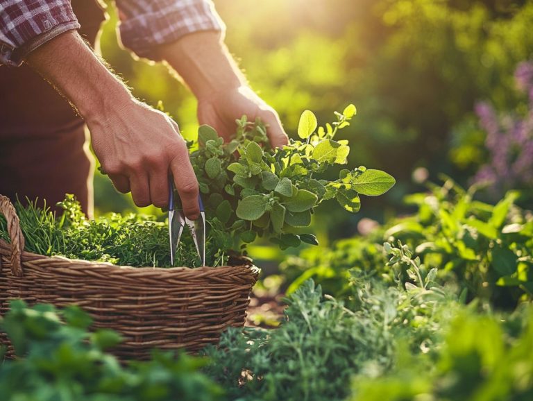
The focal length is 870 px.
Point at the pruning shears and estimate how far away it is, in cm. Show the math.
Pixel: (180, 225)
Edges: (170, 180), (202, 265)
Size in the image = sqrt((202 - 170)**2 + (265 - 180)**2) = 91 px
True size ~ 9.0 cm
Depth = focal length * true size / size in the image = 870 * 9.0 / 91 = 86.0 cm
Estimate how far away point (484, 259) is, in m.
1.06
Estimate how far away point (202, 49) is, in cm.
108.3
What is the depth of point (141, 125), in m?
0.83
